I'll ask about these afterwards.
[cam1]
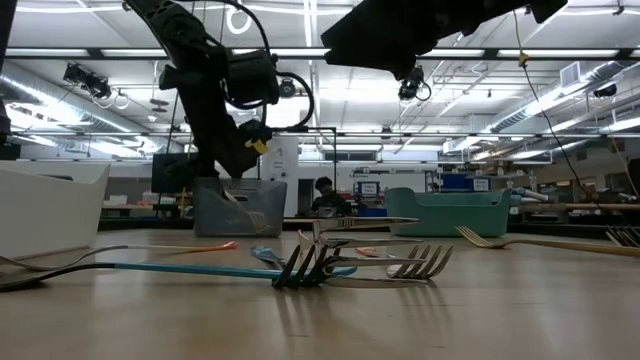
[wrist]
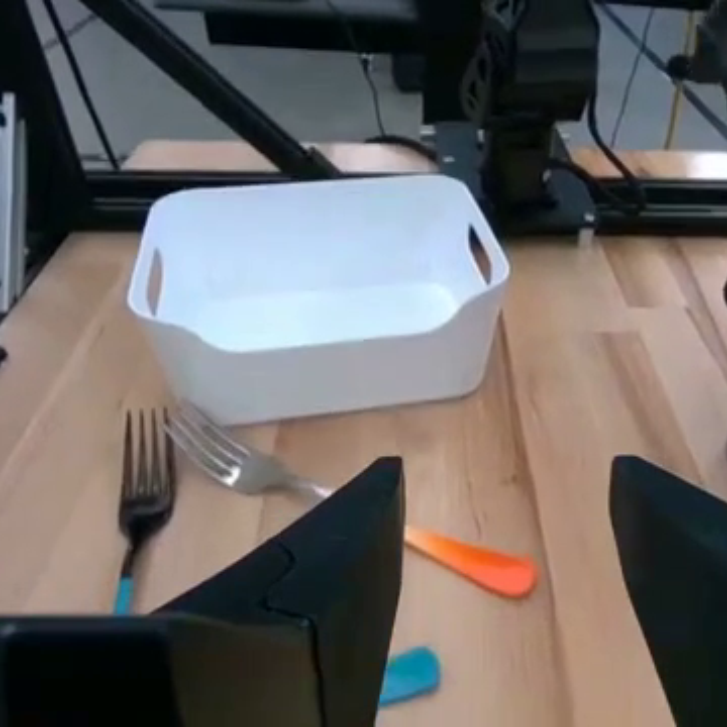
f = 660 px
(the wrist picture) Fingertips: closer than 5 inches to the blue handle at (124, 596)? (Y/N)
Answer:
N
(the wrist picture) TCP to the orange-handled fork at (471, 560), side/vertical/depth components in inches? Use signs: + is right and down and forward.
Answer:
[-0.1, 5.3, 6.2]
